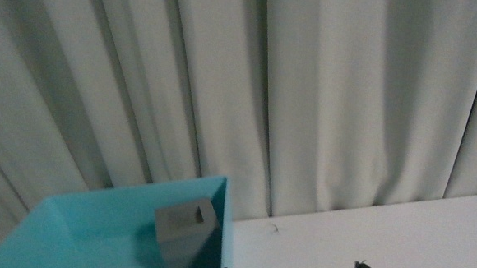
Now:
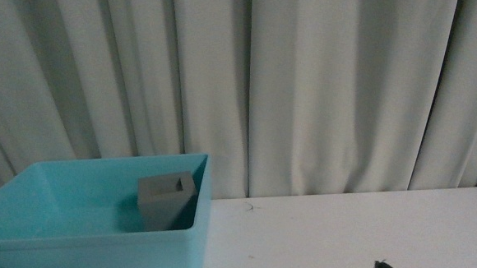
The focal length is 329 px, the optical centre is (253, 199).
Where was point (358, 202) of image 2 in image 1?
[391, 216]
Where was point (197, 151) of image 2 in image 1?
[215, 172]
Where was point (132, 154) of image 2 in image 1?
[146, 180]
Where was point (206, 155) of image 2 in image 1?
[225, 178]
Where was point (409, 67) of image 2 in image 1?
[446, 69]
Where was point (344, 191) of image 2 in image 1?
[373, 204]
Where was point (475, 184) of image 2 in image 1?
out of view
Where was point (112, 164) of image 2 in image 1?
[125, 194]
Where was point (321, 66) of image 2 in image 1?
[346, 75]
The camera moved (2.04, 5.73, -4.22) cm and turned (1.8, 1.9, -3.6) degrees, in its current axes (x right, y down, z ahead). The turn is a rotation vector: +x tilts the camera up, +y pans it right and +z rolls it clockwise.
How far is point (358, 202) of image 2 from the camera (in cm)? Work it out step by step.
In image 1: (391, 216)
Lens distortion: small
With the camera's turn undone = (391, 216) rotated by (-1.8, -1.9, 3.6) degrees = (377, 234)
Disparity in y = 234 - 202 = 32 px
Pixels from centre = 234 - 199 = 35 px
Depth = (focal length · move down - pixels from centre · move ahead) / disparity = (329 · 5.73 - 35 · (-4.22)) / 32 = (1885.17 - (-147.7)) / 32 = 2032.87 / 32 = 63.5 cm
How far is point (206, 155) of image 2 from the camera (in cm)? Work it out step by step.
In image 1: (225, 178)
Lens distortion: small
With the camera's turn undone = (225, 178) rotated by (-1.8, -1.9, 3.6) degrees = (215, 186)
Disparity in y = 186 - 155 = 31 px
Pixels from centre = 186 - 199 = -13 px
Depth = (focal length · move down - pixels from centre · move ahead) / disparity = (329 · 5.73 - (-13) · (-4.22)) / 31 = (1885.17 - 54.86) / 31 = 1830.31 / 31 = 59.0 cm
